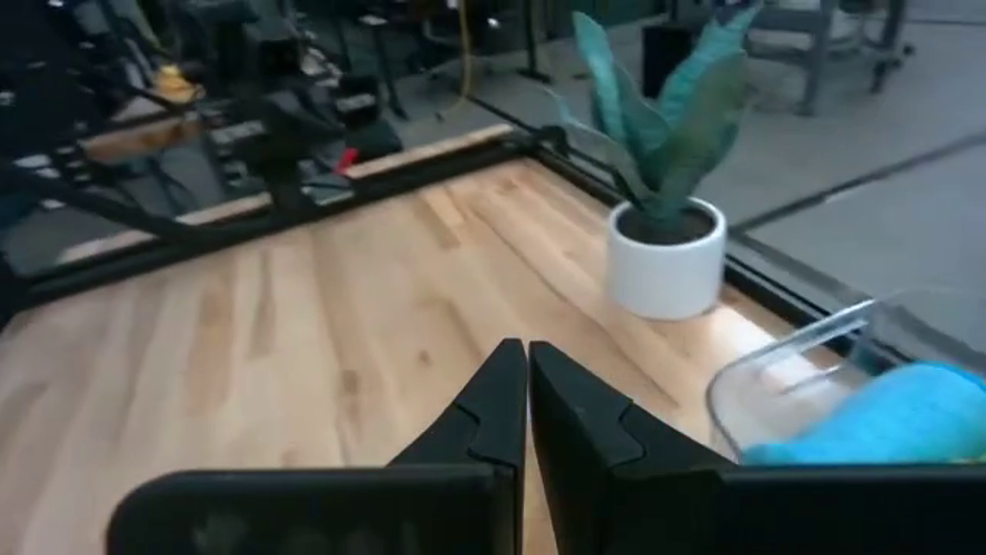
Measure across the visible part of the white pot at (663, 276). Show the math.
Real size ≈ 9.3 cm
Opposite edges: (607, 259), (723, 259)
Size in the image = 723 − 607 = 116 px
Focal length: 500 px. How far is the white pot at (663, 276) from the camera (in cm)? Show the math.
Depth = focal length × real size / size in the image = 500 × 9.3 / 116 = 40.1 cm
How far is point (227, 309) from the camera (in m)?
0.560
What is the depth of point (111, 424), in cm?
43.1
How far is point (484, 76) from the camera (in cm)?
422.2
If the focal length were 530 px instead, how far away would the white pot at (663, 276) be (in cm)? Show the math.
Depth = focal length × real size / size in the image = 530 × 9.3 / 116 = 42.5 cm
